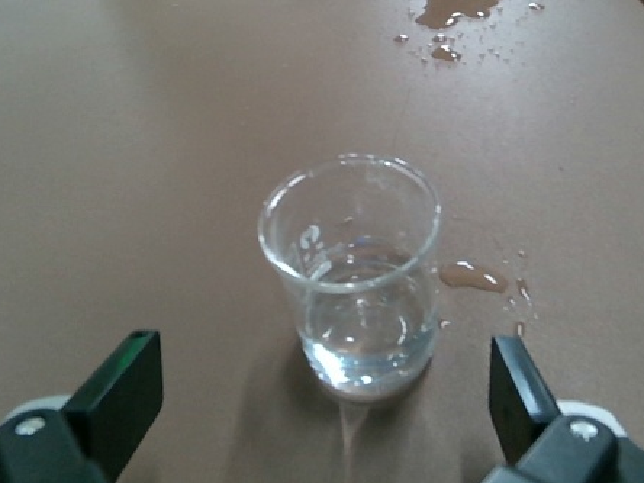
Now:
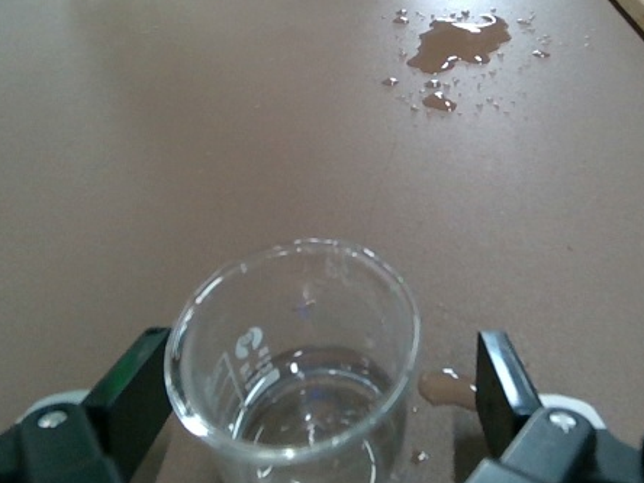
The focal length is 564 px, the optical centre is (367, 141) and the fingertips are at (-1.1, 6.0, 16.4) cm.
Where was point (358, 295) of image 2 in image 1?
[392, 195]
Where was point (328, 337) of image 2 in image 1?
[368, 234]
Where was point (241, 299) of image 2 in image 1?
[303, 202]
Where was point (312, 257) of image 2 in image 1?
[354, 168]
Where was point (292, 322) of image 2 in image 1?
[340, 223]
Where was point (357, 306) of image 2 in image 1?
[391, 205]
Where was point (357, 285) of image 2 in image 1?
[391, 187]
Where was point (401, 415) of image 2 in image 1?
[427, 284]
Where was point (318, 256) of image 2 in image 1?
[359, 167]
